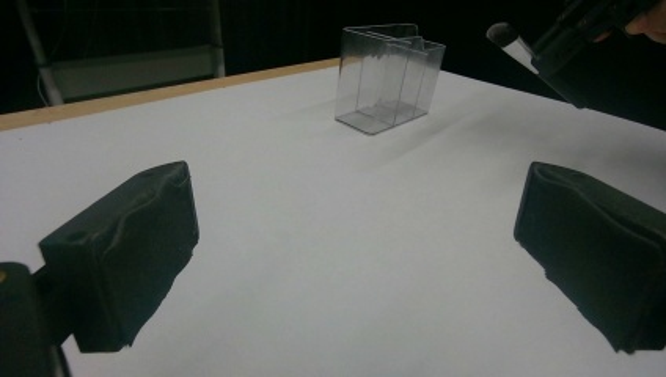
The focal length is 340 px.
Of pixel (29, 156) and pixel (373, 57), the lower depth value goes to pixel (29, 156).
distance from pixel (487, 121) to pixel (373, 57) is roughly 203 millimeters
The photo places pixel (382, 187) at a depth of 293 millimeters.
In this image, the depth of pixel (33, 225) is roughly 216 millimeters.
